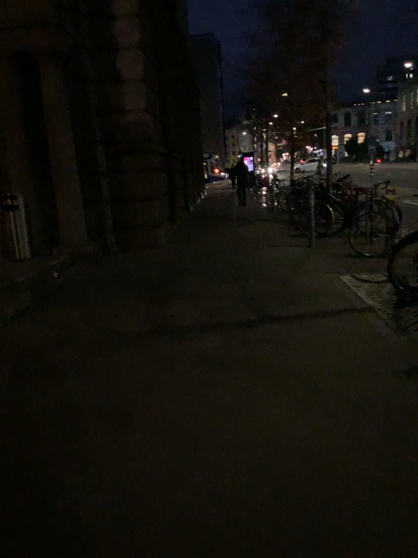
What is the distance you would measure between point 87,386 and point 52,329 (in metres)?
1.41

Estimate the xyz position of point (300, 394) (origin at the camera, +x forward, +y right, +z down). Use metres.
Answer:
(2.94, 0.59, 0.77)

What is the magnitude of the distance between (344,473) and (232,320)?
230 cm

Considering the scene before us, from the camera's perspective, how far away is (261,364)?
3.43 metres

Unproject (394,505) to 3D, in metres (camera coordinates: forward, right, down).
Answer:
(1.97, 0.79, 0.99)

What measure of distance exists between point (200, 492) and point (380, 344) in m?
2.18

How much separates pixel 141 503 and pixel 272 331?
7.45ft

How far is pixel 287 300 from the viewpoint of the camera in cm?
490

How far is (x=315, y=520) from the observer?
190 cm

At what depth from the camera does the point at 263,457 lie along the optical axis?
2320 mm

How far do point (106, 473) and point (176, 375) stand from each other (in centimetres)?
111

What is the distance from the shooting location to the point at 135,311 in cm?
478

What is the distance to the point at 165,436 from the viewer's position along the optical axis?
254 centimetres

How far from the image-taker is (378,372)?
10.5 feet

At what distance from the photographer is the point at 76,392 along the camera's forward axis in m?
3.10

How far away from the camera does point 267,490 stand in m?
2.09

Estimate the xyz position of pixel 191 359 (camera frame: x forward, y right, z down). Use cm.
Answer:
(357, -13, 67)
